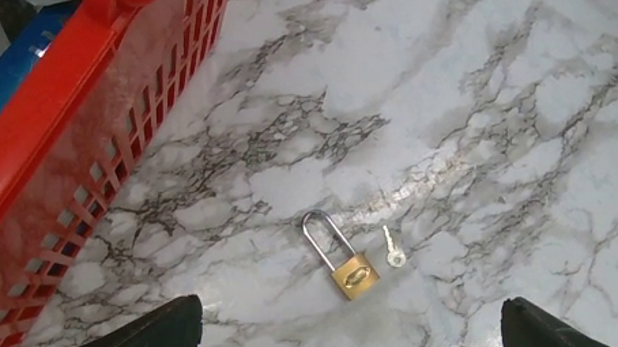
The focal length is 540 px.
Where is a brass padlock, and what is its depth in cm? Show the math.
Pixel: (355, 276)
Edge pixels: (308, 212), (365, 290)
Size in pixels = sqrt((365 - 308)^2 + (290 - 212)^2) = 97 px
Physical size: about 7.5 cm
Depth = focal length * physical size / size in pixels = 540 * 7.5 / 97 = 41.8 cm
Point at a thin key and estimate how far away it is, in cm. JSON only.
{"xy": [394, 255], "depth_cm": 42.7}
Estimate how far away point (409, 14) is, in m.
0.463
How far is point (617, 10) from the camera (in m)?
0.524
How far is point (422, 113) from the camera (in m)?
0.452
